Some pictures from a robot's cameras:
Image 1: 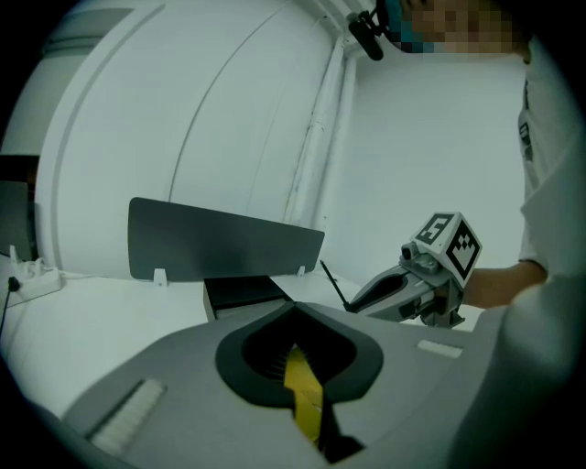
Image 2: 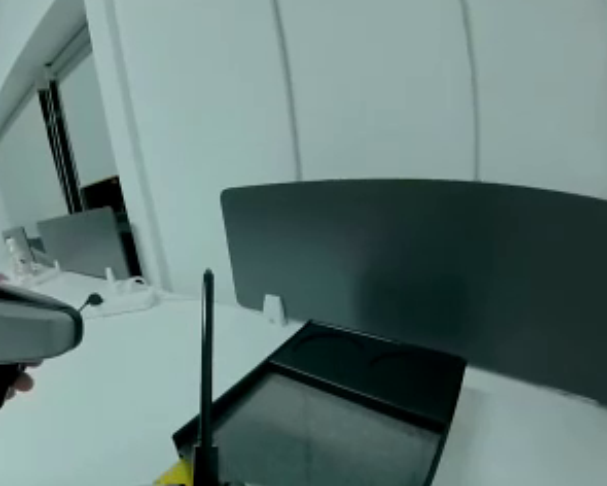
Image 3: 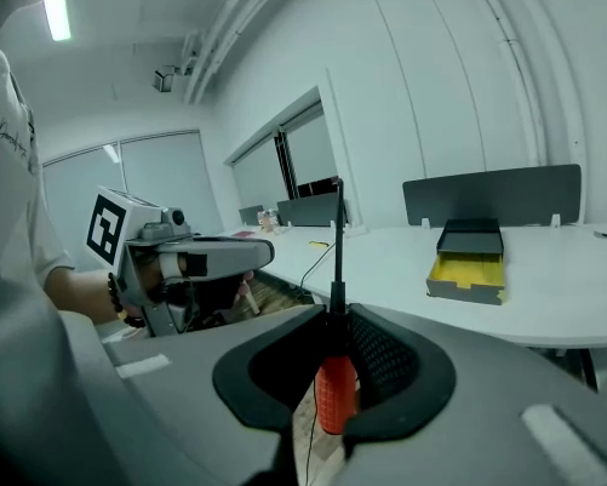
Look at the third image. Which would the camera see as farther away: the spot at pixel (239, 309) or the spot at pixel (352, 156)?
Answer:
The spot at pixel (239, 309)
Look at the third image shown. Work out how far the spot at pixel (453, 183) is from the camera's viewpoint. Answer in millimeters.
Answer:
593mm
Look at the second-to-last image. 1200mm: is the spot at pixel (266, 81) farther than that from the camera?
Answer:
No
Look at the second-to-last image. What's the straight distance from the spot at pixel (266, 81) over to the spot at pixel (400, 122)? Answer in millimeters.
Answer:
256mm
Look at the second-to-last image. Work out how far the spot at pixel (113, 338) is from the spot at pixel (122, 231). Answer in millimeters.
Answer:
400mm
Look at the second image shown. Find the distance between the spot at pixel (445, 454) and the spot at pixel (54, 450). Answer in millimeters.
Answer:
478mm
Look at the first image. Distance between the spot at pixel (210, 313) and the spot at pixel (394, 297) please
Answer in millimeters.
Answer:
330mm
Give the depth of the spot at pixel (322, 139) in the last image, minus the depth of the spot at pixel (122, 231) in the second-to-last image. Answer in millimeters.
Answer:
550mm
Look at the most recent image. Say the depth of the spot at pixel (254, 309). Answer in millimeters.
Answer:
1874mm
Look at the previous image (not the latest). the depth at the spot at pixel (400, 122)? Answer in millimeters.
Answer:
521mm
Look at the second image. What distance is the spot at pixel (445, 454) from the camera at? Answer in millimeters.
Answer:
292mm
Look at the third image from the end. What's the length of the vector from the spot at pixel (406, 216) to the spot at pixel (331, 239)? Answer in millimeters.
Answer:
475mm
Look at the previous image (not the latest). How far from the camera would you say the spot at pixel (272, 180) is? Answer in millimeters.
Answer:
646mm
